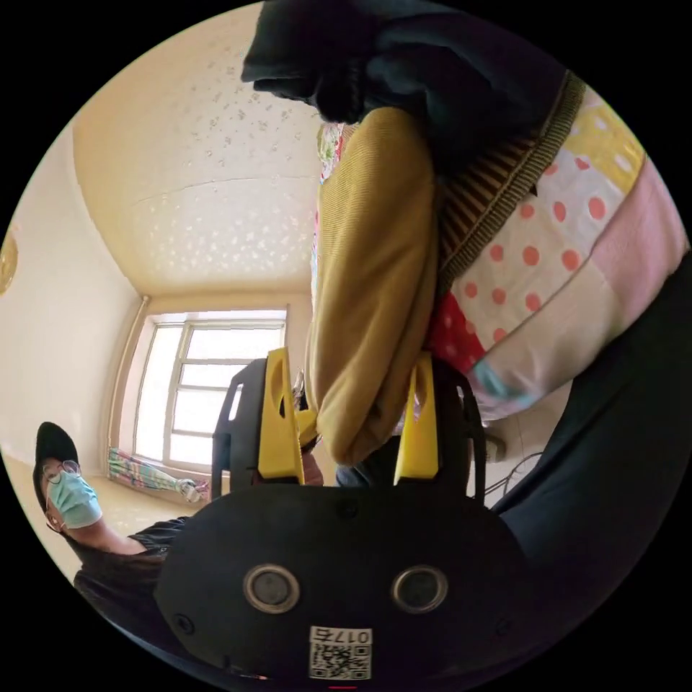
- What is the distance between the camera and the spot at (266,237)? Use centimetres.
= 175
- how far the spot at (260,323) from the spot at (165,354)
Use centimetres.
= 158
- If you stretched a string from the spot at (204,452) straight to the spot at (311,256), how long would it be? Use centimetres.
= 257
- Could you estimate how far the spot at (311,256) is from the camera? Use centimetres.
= 204
